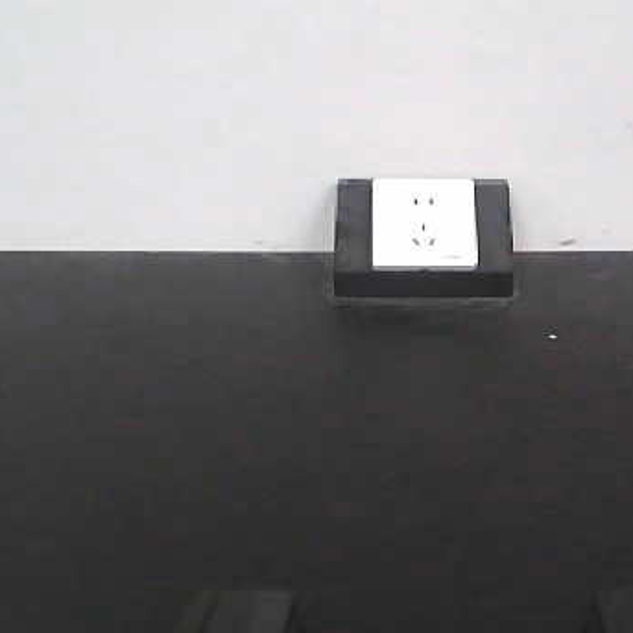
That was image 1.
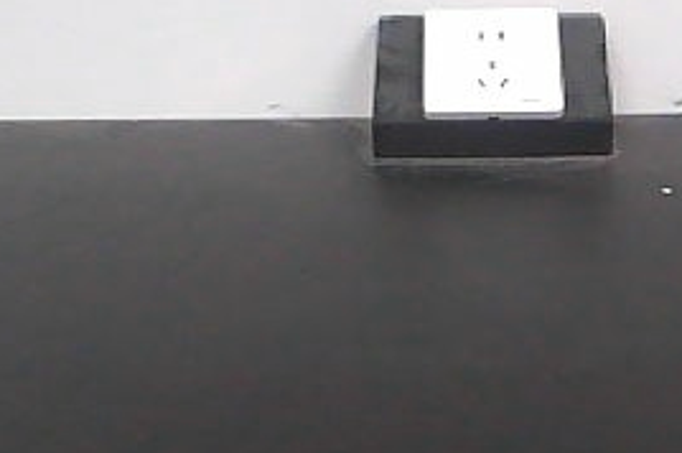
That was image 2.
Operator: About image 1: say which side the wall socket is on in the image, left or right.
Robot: right
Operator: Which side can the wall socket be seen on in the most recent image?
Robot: right
